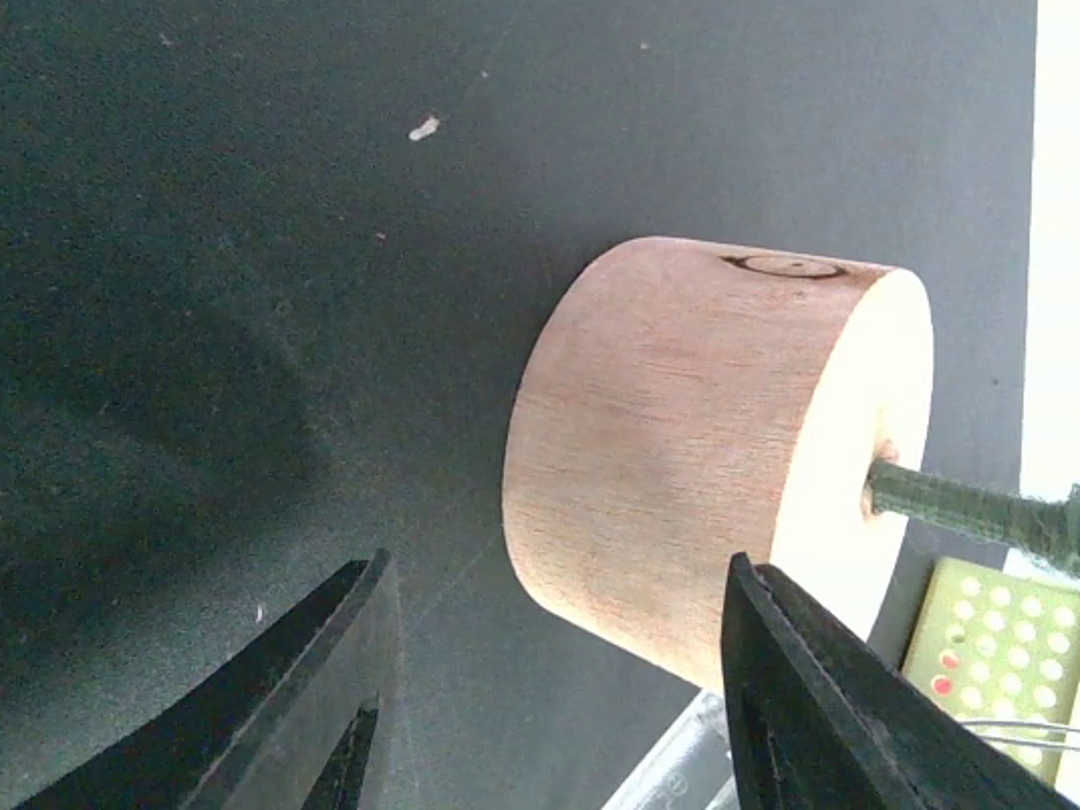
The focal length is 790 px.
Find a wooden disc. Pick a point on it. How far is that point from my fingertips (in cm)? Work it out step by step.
Where the fingertips would meet: at (563, 605), depth ~ 9.6 cm
Wooden disc: at (714, 391), depth ~ 11.7 cm
Ahead = object depth - fingertip depth = 11.7 - 9.6 = 2.1 cm
Right of the fingertips ~ 2.2 cm
Down from the fingertips ~ -2.4 cm
Distance = sqrt(ahead**2 + right**2 + down**2) = sqrt(2.1**2 + 2.2**2 + (-2.4)**2) = 3.9 cm
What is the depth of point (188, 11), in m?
0.08
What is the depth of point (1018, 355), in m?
0.61
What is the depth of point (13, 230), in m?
0.07
